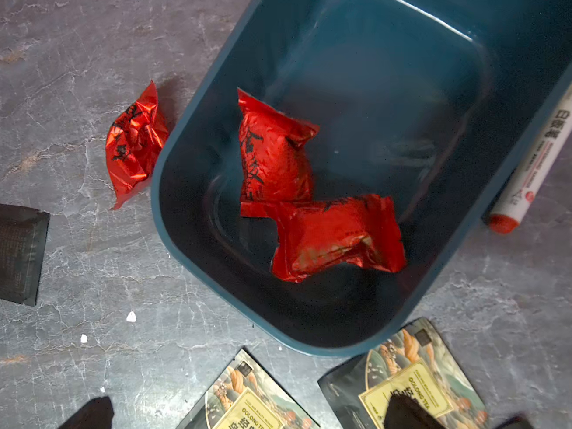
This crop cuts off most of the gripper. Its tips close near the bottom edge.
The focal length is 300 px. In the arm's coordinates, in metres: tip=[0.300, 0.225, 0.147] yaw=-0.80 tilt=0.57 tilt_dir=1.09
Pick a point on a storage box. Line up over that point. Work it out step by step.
Storage box: pixel (176, 173)
Where the gripper would land: (281, 331)
Error right in the image ≈ -0.063 m
Error up in the image ≈ 0.102 m
Image right, in the arm's axes = (cos(yaw), sin(yaw)) = (cos(-0.80), sin(-0.80)) = (0.697, -0.717)
Image up, in the arm's axes = (-sin(yaw), cos(yaw)) = (0.717, 0.697)
Move = error right · image right + error up · image up = -0.063 · (0.697, -0.717) + 0.102 · (0.717, 0.697) = (0.029, 0.116) m
Target = tip + move = (0.300, 0.225) + (0.029, 0.116) = (0.329, 0.341) m
Distance to move = √(0.029² + 0.116²) = 0.120 m
Lined up before moving (within 0.02 m)? 0.120 ≥ 0.02, so no
